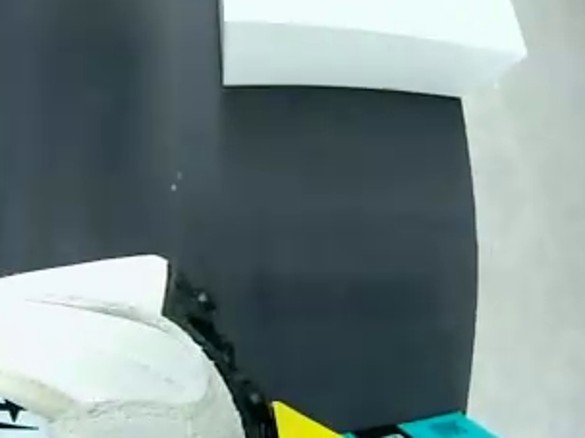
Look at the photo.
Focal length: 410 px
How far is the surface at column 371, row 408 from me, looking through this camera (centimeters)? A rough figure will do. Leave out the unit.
44
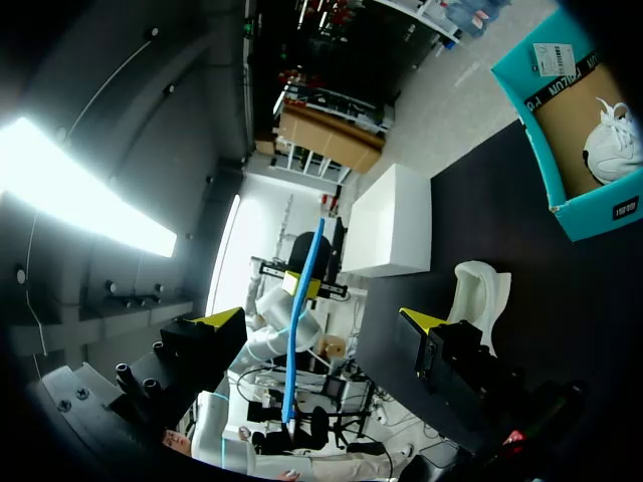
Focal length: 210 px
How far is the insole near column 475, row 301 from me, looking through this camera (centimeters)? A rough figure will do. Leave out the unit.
32
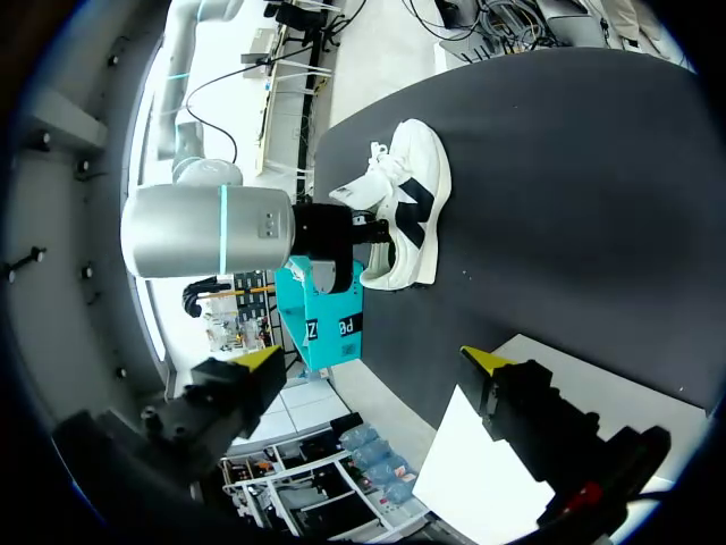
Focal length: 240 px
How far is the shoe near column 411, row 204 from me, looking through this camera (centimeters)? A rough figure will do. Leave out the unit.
34
